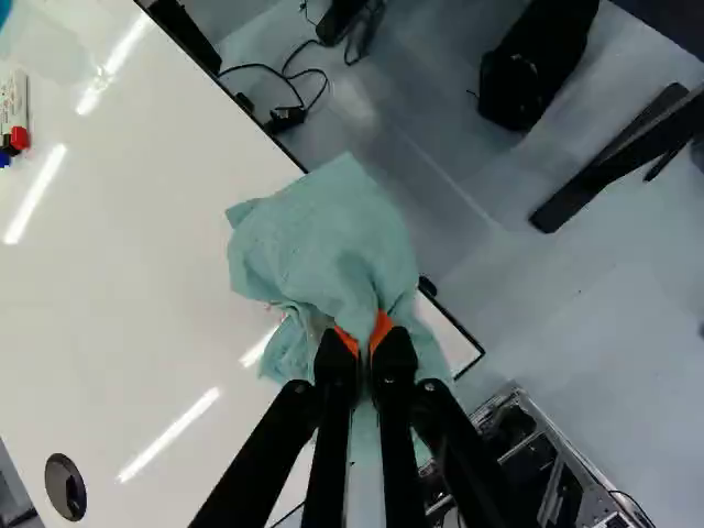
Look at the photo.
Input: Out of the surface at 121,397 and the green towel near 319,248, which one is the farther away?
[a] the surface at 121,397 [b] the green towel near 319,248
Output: a
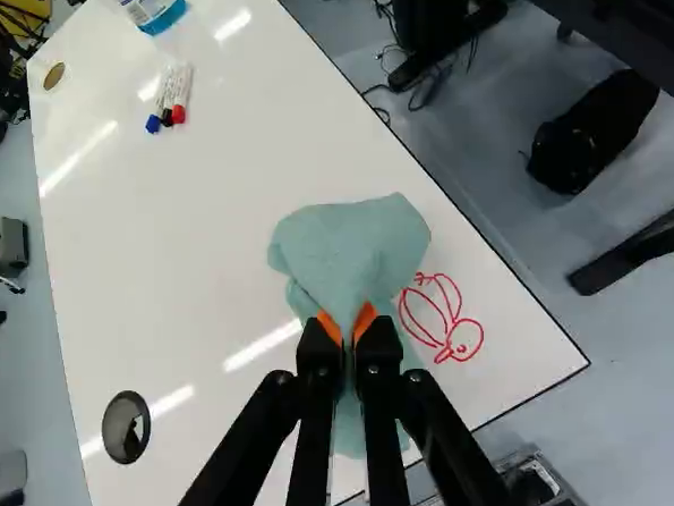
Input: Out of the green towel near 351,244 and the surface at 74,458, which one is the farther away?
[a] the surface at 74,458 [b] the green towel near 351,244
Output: a
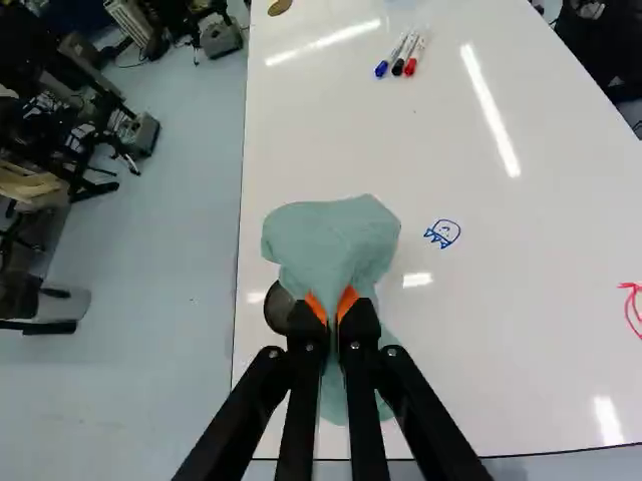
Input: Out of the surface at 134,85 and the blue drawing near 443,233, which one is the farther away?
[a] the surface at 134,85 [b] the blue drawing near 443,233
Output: a
